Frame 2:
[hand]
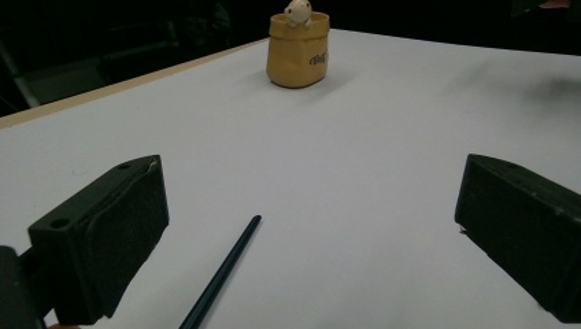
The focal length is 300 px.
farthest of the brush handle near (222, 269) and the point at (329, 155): point at (329, 155)
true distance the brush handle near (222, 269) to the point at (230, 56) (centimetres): 42.2
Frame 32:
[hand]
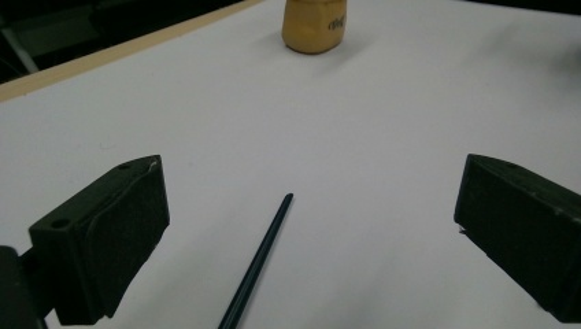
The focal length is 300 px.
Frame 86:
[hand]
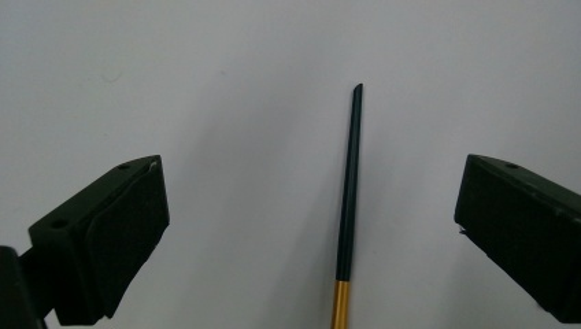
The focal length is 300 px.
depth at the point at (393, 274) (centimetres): 15.6
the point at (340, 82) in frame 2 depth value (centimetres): 39.7
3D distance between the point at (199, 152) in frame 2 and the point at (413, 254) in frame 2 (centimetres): 18.9
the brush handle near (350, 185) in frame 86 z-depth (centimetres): 16.4
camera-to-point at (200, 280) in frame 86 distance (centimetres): 16.9
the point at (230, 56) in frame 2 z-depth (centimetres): 50.4
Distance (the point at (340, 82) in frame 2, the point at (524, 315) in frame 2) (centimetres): 31.6
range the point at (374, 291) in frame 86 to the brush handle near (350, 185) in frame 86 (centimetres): 5.7
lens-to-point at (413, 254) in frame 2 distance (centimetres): 17.3
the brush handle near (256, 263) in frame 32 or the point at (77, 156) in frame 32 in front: brush handle near (256, 263) in frame 32
